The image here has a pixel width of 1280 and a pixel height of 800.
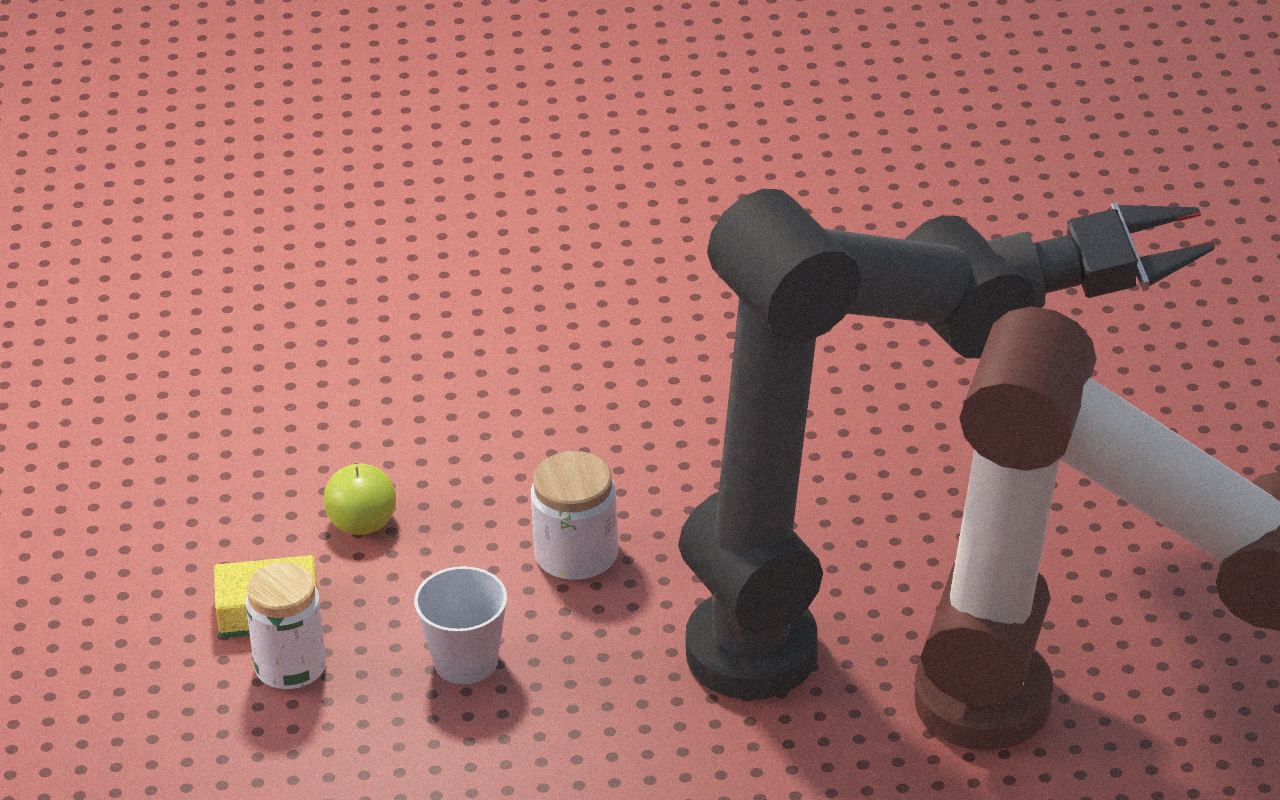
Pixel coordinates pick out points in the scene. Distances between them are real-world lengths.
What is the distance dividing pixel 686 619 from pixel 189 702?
0.48 meters

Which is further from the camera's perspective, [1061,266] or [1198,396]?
[1198,396]

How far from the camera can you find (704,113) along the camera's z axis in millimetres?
4377

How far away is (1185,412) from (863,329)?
34.8 centimetres

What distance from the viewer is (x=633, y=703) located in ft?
12.12

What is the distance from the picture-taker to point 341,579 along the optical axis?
383.1 cm

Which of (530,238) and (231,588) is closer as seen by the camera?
(231,588)

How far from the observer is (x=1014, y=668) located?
356.3 cm

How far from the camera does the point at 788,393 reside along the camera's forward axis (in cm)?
349.2

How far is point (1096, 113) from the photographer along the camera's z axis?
171.50 inches

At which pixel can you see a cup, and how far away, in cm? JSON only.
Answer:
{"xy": [462, 622], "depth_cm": 374.9}

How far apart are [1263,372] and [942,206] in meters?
0.42

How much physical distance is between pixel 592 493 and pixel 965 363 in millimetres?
491

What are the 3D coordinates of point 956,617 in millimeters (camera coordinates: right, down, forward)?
(285, 196, 3564)

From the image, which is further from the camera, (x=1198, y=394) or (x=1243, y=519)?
(x=1198, y=394)

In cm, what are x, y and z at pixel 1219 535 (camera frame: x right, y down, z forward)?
(50.9, 11.9, 347.0)

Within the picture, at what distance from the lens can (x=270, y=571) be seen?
3683mm

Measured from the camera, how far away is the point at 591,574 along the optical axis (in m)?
3.81
